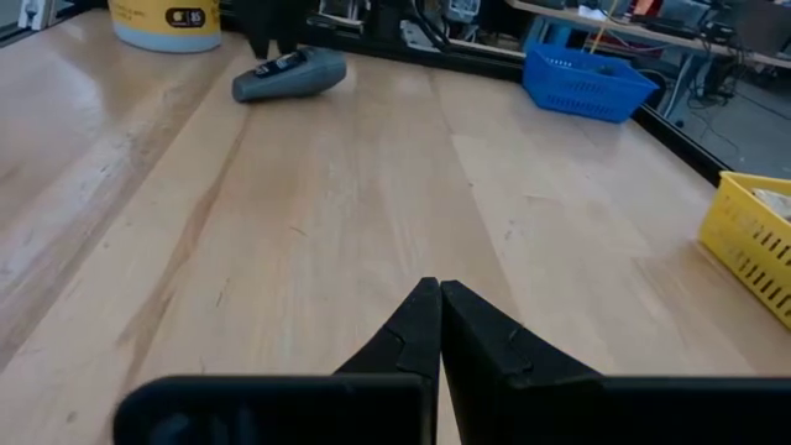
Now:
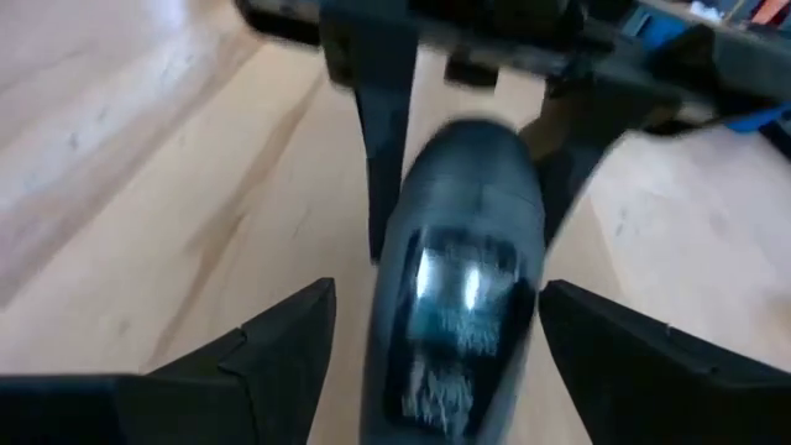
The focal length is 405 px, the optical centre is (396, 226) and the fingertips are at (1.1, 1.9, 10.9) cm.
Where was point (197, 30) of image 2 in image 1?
[110, 138]
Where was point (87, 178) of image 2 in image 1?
[22, 298]
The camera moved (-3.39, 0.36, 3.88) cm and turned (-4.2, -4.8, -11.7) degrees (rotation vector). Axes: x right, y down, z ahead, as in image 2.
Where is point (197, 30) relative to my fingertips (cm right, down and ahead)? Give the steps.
In image 1: (110, 138)
Lens distortion: small
Corrected for the turn = (110, 138) rotated by (4.2, 4.8, 11.7) degrees = (178, 60)
Disparity in y = 60 − 30 = 30 px
Pixels from centre = 60 − 226 = -166 px
Depth = (focal length × move down − pixels from centre × move ahead) / disparity = (405 × 0.36 − (-166) × 3.88) / 30 = (145.8 − (-644.08)) / 30 = 789.88 / 30 = 26.3 cm
Right of the camera ≈ -13.1 cm
Down from the camera ≈ -12.9 cm
From the fingertips = (right, down, depth) − fingertips = (-13.1, -12.9, 26.3) − (1.1, 1.9, 10.9) = (-14.2, -14.8, 15.4) cm
Would closing now pinch that exact spot? no
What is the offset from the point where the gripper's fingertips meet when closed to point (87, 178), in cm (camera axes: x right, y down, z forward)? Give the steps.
In image 1: (22, 298)
Lens distortion: small, but there's too little parallax to triangulate reliably
Depth by eye ≈ 15.5 cm
Right of the camera ≈ -12.0 cm
Down from the camera ≈ -1.9 cm
From the fingertips = (right, down, depth) − fingertips = (-12.0, -1.9, 15.5) − (1.1, 1.9, 10.9) = (-13.1, -3.8, 4.6) cm
Would closing now pinch that exact spot? no
